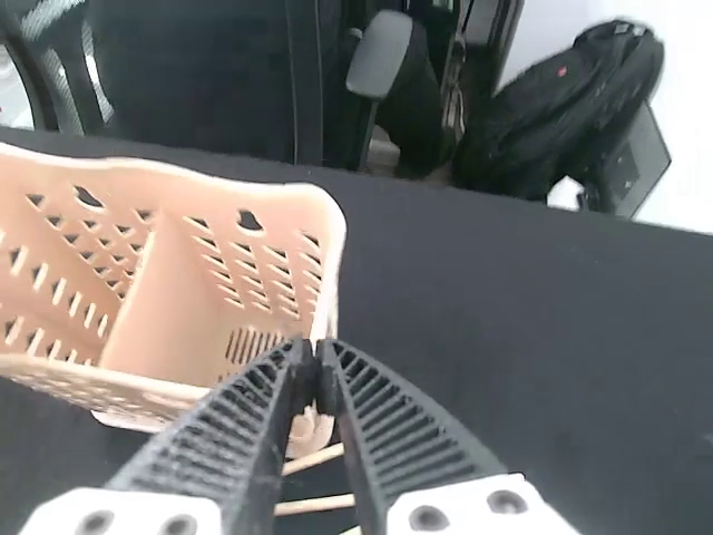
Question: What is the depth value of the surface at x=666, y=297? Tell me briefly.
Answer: The camera is 34.8 centimetres from the surface at x=666, y=297.

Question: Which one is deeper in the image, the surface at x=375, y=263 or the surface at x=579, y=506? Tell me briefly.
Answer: The surface at x=375, y=263 lies farther out.

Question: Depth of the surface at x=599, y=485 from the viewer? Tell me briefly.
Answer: Estimated at 27.0 centimetres.

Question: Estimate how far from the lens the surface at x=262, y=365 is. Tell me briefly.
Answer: 11.4 centimetres or so.

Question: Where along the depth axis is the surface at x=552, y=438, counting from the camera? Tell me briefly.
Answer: It's 28.5 centimetres away.

